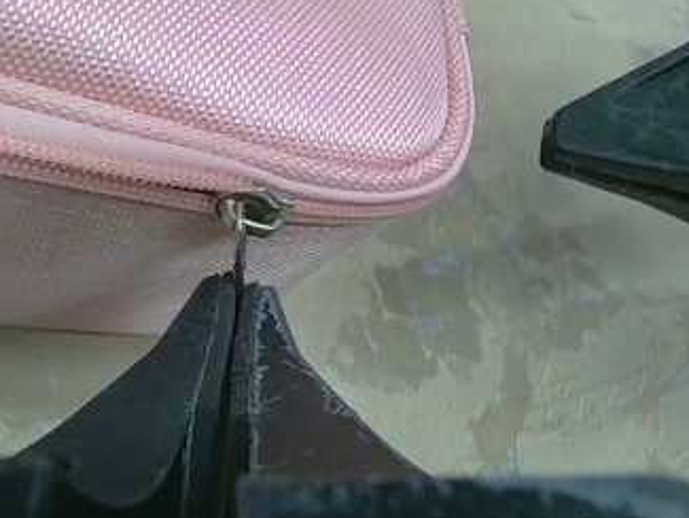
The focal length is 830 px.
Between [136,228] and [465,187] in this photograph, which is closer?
[136,228]

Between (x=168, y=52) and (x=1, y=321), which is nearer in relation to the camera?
(x=168, y=52)

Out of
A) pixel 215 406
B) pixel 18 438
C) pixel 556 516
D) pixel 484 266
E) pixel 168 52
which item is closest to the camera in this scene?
pixel 556 516

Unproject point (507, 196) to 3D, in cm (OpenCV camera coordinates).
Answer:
(6.0, -2.3, 30.9)

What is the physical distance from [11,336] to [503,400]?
0.15 metres

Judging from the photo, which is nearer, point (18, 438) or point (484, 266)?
point (18, 438)

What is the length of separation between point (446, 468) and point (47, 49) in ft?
0.58

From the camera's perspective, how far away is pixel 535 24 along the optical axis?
0.36 m

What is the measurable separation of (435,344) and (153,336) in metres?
0.09

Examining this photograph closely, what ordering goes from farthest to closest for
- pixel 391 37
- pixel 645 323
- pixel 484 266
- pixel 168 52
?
pixel 645 323, pixel 484 266, pixel 391 37, pixel 168 52

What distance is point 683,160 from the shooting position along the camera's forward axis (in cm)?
19.3

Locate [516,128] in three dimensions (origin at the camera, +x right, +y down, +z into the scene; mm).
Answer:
(67, -52, 328)

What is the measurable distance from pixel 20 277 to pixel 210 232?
46mm

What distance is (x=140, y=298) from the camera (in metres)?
0.18

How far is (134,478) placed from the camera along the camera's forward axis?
0.07 metres

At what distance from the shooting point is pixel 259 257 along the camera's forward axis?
0.520 ft

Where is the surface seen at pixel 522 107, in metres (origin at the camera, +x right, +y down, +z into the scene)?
(0.071, -0.061, 0.335)

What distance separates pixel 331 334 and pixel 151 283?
0.274 feet

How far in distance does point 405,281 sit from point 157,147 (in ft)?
0.49

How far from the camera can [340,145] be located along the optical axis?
0.468 ft

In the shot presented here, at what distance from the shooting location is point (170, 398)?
9.4cm

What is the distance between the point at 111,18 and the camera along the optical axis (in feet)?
0.42

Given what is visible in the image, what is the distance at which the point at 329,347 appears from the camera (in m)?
0.24
